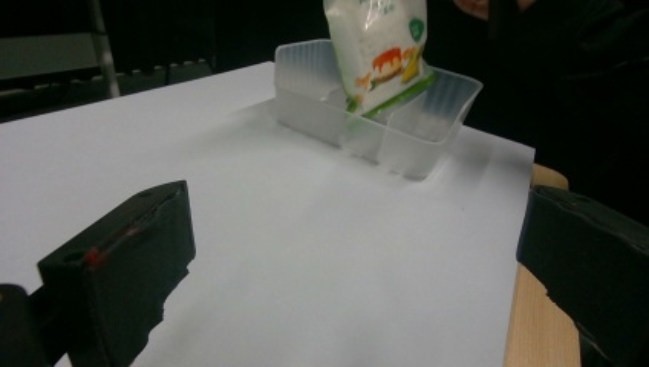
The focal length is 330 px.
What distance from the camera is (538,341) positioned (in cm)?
23.9

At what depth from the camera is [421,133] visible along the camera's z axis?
471 millimetres

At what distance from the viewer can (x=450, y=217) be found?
1.069ft

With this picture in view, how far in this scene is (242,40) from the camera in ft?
4.567

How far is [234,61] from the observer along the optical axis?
4.852 ft

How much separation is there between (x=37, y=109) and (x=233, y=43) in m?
1.085

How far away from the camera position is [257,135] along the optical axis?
0.409m

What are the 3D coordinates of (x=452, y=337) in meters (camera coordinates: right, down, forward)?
(0.084, 0.101, 0.218)

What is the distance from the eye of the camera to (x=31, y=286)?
0.667ft

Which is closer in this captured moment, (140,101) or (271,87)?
(140,101)

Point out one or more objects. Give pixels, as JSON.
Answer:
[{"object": "clear plastic bin", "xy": [429, 121]}]

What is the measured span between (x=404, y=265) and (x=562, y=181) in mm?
342

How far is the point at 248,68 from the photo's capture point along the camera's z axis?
0.619 metres

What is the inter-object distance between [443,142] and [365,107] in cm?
9.4

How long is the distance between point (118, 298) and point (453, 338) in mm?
215

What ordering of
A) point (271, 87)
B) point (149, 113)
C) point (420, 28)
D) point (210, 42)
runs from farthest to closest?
1. point (210, 42)
2. point (271, 87)
3. point (149, 113)
4. point (420, 28)

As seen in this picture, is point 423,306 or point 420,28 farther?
point 420,28

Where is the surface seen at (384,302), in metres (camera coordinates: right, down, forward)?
(0.042, 0.083, 0.234)
